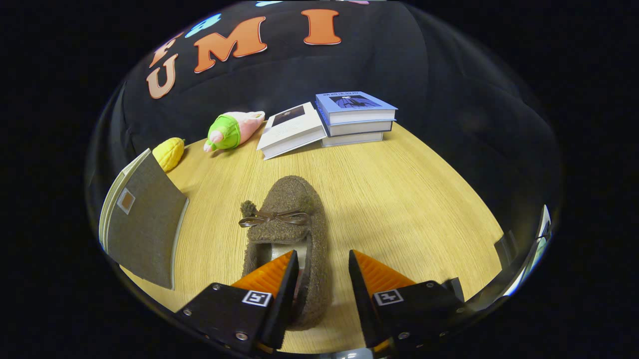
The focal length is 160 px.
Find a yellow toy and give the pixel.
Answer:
(168,153)

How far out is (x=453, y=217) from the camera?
0.201 m

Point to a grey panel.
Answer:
[142, 229]

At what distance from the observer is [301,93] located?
0.587 meters

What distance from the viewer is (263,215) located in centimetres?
15.8

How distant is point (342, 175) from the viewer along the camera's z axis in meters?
0.301

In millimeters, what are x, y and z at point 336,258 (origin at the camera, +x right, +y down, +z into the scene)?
(16, 104, 186)

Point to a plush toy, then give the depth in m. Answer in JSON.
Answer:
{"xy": [232, 130], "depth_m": 0.371}

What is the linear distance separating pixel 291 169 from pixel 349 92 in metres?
0.376

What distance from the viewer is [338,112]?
30.2 centimetres

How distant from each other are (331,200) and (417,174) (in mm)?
181

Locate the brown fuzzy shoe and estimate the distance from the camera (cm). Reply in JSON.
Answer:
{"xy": [289, 224], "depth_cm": 15.1}

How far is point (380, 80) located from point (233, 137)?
66.1cm

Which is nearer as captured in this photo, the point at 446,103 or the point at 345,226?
the point at 345,226

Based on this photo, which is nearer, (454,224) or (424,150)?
(454,224)

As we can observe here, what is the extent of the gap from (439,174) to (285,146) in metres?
0.344

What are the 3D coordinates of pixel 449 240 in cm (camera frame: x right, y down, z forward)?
(18.4, 9.1, 17.5)

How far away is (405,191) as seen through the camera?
256 millimetres

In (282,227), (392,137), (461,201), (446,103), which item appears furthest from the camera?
(446,103)

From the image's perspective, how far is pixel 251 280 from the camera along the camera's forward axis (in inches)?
3.38

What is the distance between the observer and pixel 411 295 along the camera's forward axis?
5.8 cm
